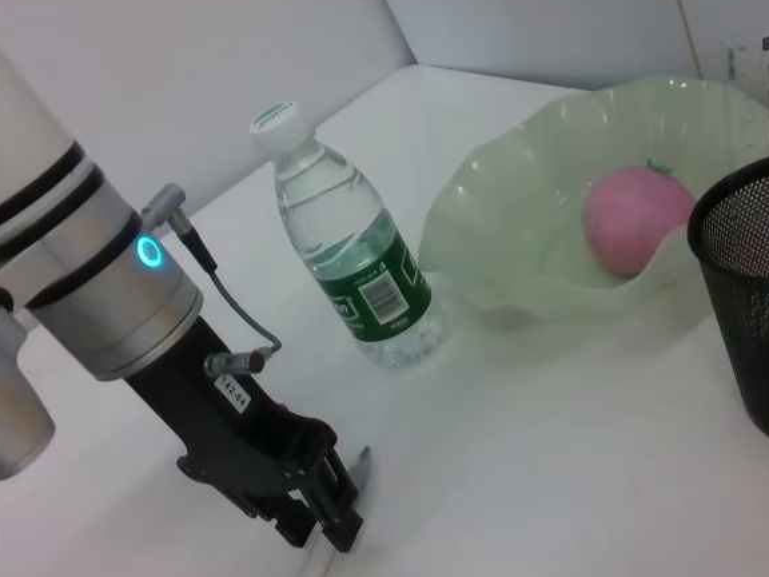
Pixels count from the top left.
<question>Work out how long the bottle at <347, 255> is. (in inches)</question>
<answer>7.0 inches.</answer>
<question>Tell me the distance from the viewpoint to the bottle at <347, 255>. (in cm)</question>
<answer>46.8 centimeters.</answer>
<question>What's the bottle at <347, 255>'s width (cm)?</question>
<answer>5.9 centimeters.</answer>
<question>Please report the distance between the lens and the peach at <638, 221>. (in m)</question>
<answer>0.448 meters.</answer>
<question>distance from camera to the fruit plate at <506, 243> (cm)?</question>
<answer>54.9 centimeters.</answer>
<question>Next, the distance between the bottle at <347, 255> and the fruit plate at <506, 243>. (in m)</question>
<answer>0.131 meters.</answer>
